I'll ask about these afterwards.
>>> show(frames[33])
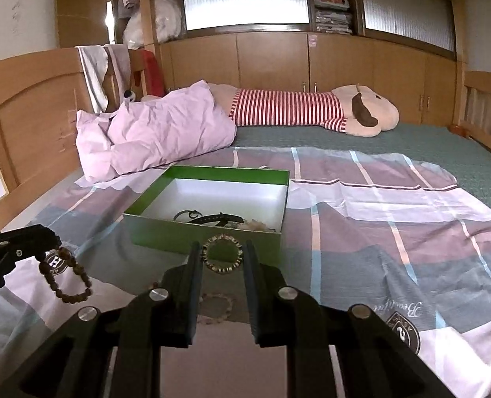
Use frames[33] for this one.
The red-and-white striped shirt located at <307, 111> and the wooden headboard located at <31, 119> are 1074 mm apart.
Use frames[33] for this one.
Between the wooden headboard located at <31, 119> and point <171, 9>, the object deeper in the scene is point <171, 9>.
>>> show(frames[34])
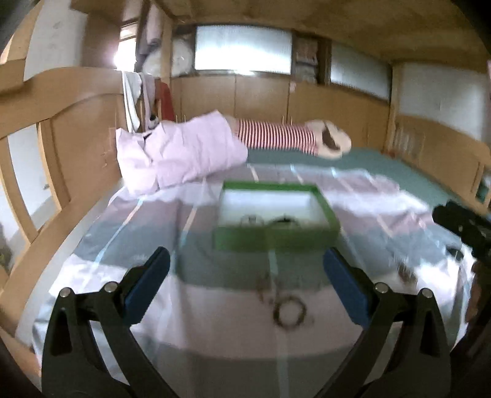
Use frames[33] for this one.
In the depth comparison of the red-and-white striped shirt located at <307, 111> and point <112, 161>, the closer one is point <112, 161>.
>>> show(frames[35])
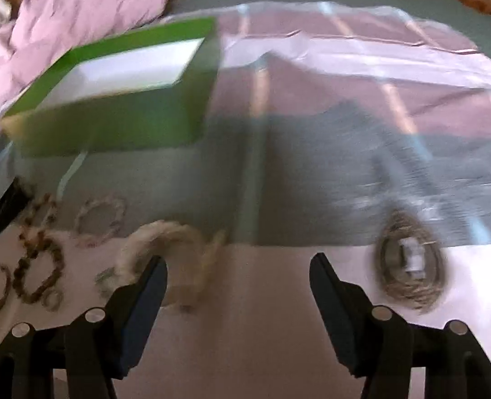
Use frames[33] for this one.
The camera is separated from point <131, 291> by 327 mm.
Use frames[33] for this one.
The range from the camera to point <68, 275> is 333 mm.
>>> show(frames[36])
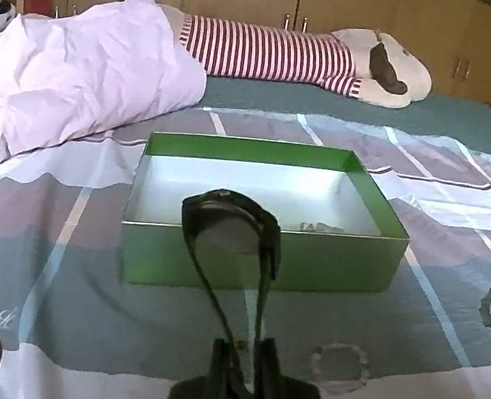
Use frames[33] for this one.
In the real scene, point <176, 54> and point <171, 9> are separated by 288 mm, point to point.
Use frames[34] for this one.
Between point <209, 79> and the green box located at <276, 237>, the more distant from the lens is point <209, 79>.
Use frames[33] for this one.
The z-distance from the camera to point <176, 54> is 1155 mm.
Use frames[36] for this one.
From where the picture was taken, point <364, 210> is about 469 mm away.
